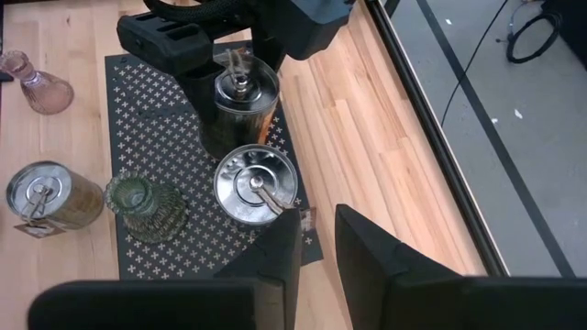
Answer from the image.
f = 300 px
Input: Teleop here — fingers closer to the paper tag seen at (43,229) or the silver tin seen at (255,163)? Answer in a sentence.
Output: Closer one's the silver tin.
